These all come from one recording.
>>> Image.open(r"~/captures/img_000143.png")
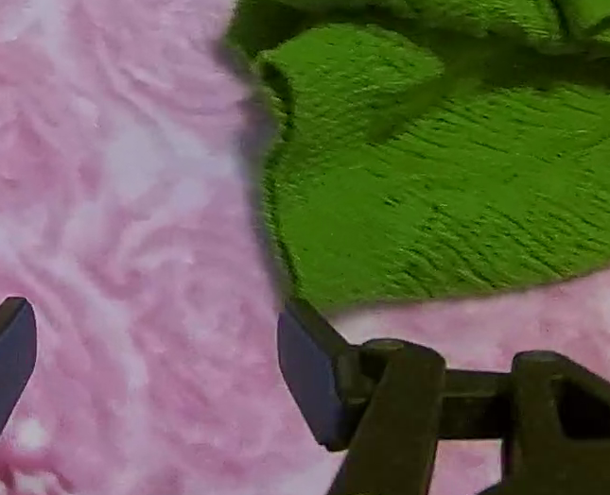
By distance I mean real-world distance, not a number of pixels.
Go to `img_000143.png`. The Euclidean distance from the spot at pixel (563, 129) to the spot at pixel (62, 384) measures 28.5 centimeters.
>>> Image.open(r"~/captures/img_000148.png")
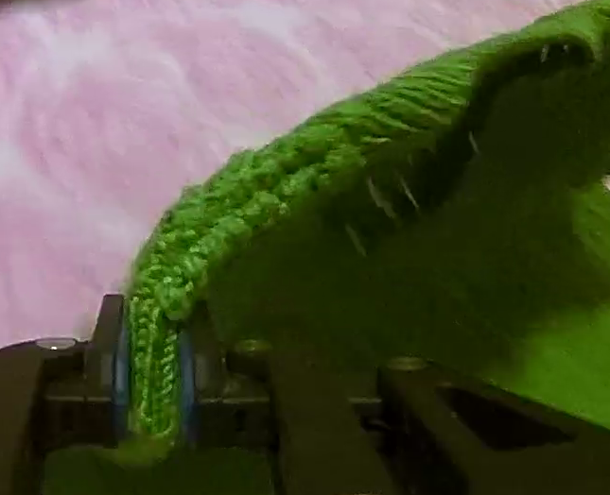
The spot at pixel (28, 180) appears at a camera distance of 38.9 centimeters.
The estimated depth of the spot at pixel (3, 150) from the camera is 39.9 centimeters.
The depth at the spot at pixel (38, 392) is 8.9 centimeters.
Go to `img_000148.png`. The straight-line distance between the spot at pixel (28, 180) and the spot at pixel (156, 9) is 21.4 centimeters.
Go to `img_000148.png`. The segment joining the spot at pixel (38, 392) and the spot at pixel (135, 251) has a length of 29.3 centimeters.
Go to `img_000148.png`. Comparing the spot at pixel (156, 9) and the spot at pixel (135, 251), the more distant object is the spot at pixel (156, 9).
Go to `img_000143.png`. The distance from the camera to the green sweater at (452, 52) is 33.1 centimeters.
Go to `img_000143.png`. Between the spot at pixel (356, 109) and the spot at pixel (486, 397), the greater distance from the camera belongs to the spot at pixel (356, 109).
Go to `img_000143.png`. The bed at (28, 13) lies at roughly 33.3 centimeters from the camera.
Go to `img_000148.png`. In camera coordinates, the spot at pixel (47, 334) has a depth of 32.9 centimeters.
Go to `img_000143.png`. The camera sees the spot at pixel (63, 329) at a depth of 29.5 centimeters.
